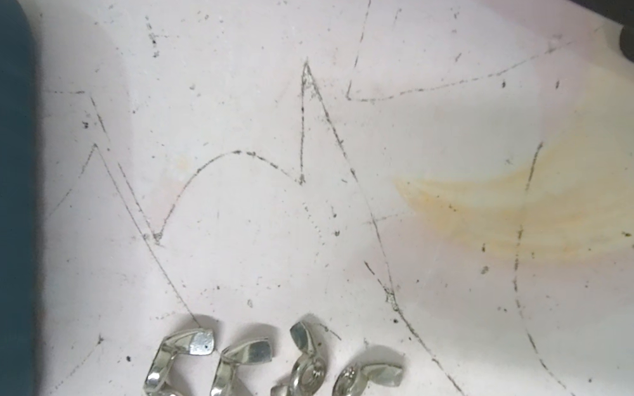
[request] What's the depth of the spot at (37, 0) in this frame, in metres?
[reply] Around 0.25 m.
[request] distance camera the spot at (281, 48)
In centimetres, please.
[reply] Around 20 cm.
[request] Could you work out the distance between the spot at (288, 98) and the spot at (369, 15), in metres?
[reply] Around 0.05 m.
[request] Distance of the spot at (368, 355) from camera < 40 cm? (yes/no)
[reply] Yes.
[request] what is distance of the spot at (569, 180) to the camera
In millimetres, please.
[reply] Around 155 mm.
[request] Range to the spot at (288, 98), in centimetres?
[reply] Around 20 cm.
